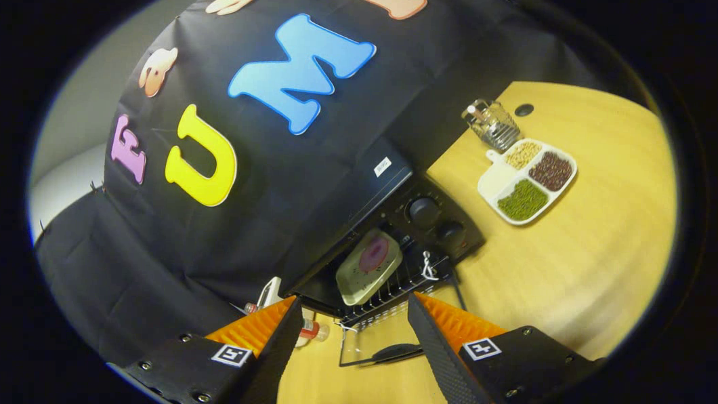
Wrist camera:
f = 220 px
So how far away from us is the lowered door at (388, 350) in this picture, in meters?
about 0.259 meters
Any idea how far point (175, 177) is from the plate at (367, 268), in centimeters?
about 85.2 centimeters
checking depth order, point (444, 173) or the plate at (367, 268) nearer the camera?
the plate at (367, 268)
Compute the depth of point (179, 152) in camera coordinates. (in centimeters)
about 60.9 centimeters
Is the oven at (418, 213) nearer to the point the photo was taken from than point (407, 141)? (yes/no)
yes
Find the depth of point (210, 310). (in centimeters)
about 76.8 centimeters
